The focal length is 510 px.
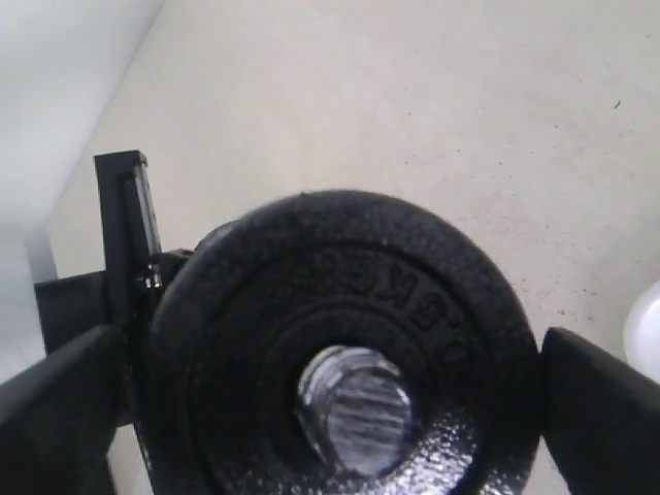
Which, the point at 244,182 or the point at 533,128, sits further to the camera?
the point at 244,182

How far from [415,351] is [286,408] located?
0.094 feet

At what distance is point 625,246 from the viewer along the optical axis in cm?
26.2

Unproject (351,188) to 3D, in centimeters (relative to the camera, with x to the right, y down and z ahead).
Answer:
(1.8, -3.0, 39.9)

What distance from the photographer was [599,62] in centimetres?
29.8

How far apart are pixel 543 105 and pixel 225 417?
0.928 ft

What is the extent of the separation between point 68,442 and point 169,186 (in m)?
0.521

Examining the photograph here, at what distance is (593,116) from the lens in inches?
11.48

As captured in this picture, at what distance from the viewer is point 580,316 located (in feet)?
0.875

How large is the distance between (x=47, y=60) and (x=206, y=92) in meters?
0.226

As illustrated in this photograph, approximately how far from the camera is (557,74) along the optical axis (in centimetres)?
31.3

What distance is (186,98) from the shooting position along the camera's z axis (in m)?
0.625

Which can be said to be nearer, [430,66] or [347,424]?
[347,424]

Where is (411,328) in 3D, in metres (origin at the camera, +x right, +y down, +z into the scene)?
(0.017, 0.021, 0.106)

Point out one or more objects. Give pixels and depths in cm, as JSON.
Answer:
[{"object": "plate", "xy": [341, 277], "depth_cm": 10.5}]

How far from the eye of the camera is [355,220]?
0.345 feet

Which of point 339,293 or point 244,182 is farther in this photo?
point 244,182

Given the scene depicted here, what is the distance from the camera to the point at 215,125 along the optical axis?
561mm
